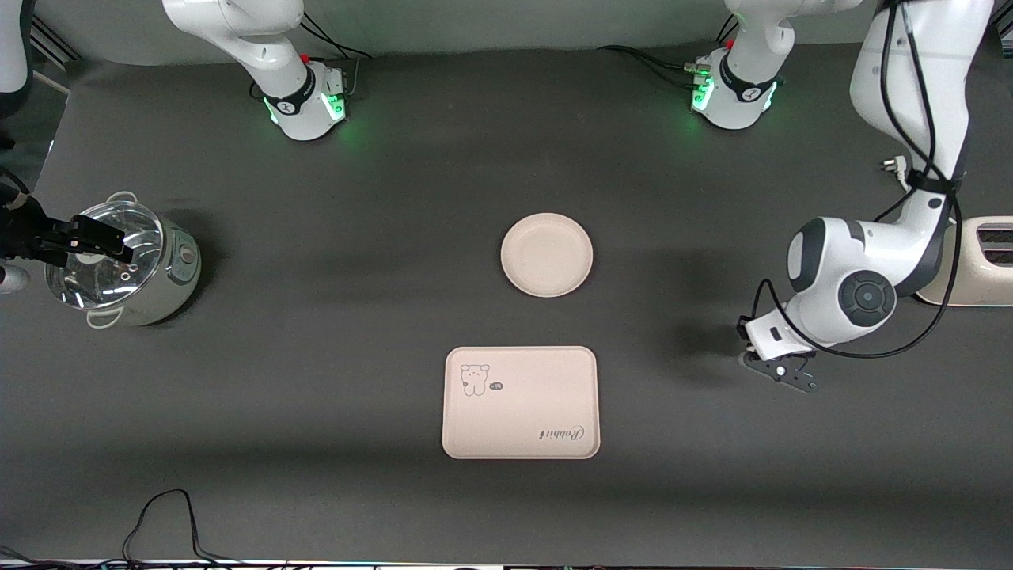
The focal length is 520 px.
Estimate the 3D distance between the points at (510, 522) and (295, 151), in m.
0.975
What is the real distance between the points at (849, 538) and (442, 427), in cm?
75.9
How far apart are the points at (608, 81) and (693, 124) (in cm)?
23.7
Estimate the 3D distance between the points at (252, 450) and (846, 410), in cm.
115.2
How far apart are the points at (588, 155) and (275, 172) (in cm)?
74.9
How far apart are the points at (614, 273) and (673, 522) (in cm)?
49.4
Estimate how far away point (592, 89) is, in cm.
127.3
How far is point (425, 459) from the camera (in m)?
0.995
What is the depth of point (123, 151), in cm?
128.3
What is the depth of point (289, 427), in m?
1.027
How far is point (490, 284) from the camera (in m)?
1.117
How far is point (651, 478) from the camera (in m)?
0.969
